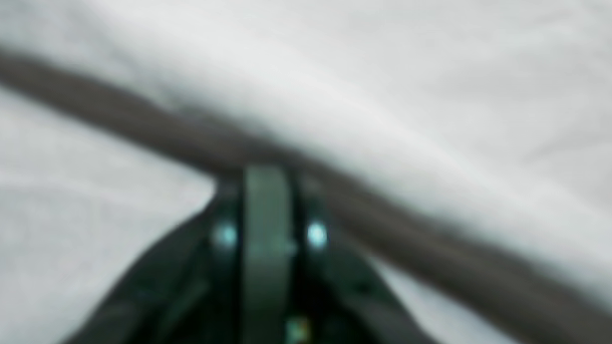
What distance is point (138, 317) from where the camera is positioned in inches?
3.03

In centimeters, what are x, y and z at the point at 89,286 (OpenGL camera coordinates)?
(-5.0, -2.6, -12.0)

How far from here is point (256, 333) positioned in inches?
3.78

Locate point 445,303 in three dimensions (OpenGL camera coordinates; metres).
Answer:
(0.036, -0.035, -0.144)

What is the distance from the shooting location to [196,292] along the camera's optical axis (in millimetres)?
88

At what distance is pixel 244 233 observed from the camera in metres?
0.098

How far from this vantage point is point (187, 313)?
8.5cm

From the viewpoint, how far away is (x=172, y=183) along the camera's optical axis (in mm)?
133

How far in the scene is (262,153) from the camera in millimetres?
134

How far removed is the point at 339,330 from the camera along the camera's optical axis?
8.6 centimetres

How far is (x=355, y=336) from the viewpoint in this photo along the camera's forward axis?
0.081 m
